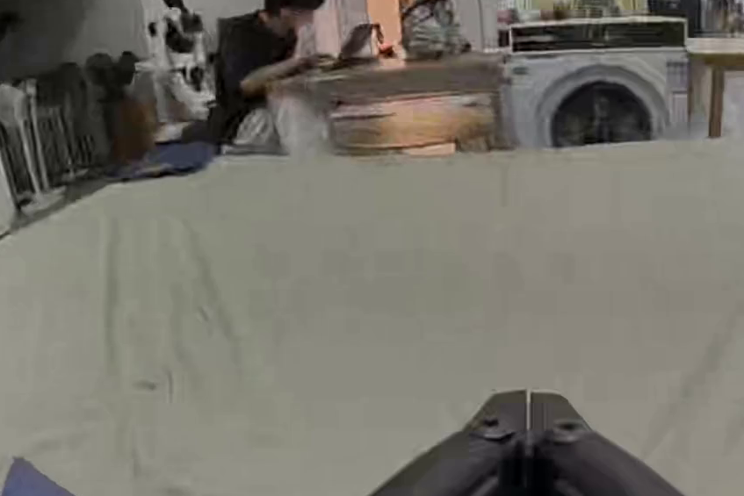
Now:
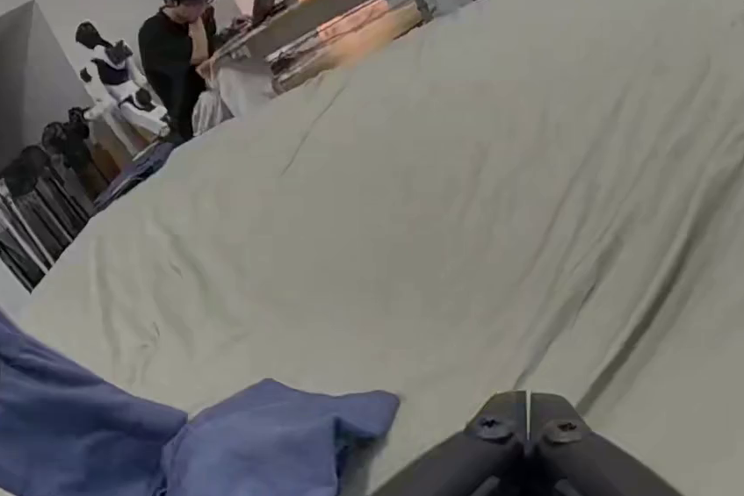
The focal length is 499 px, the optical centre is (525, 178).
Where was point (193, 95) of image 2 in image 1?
[249, 105]
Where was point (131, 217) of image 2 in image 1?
[157, 215]
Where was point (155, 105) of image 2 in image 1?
[204, 88]
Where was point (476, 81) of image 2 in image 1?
[568, 255]
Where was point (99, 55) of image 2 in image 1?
[173, 17]
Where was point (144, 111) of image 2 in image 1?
[191, 88]
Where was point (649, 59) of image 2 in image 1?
out of view
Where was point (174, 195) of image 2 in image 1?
[210, 217]
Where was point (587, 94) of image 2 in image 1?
[684, 324]
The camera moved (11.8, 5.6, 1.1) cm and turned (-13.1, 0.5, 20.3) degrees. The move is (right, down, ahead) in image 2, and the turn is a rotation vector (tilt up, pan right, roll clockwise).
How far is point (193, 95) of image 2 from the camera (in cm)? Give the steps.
Same point in image 1: (249, 105)
Lens distortion: too large to triangulate
Depth by eye ≈ 179.4 cm
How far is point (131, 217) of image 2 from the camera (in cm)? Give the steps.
Same point in image 1: (157, 215)
Lens distortion: too large to triangulate
Depth by eye ≈ 86.9 cm
